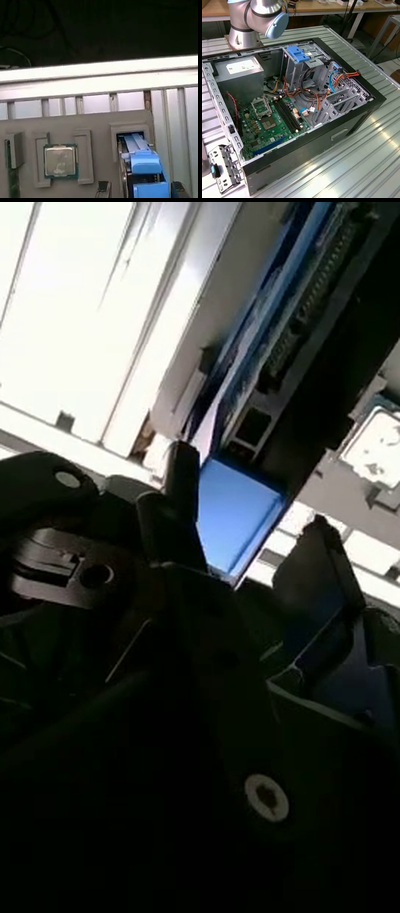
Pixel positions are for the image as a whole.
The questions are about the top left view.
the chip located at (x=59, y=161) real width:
1.4 inches
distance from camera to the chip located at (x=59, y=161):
11.1 inches
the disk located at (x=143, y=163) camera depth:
5.7 inches
